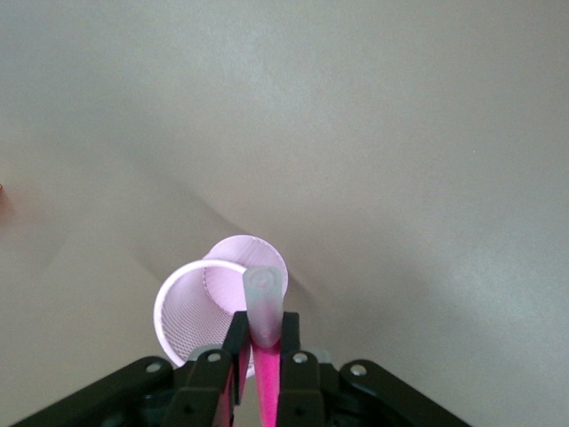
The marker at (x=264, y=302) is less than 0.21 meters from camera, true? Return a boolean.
true
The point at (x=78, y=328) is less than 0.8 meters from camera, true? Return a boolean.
true
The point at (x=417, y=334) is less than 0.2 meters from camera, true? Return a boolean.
false
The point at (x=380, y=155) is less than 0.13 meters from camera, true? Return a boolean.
false
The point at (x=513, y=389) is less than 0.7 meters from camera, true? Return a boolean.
true
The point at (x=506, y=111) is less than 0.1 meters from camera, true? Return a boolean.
false
